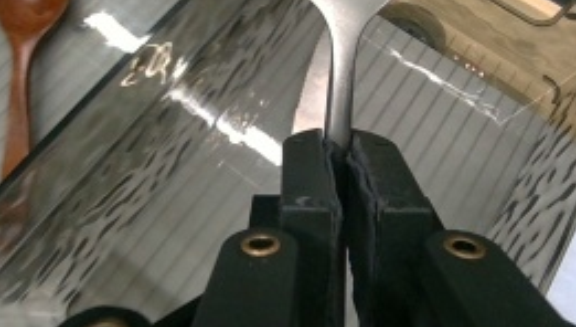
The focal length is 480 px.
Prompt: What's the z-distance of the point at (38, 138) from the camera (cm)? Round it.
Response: Estimated at 24 cm.

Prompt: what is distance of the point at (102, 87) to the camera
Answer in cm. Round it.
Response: Estimated at 17 cm.

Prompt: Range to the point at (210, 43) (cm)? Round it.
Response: I'd say 20 cm.

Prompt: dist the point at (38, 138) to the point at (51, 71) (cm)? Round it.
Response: Roughly 4 cm in a straight line.

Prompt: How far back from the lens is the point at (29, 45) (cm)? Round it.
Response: 25 cm from the camera.

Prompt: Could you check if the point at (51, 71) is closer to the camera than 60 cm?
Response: Yes

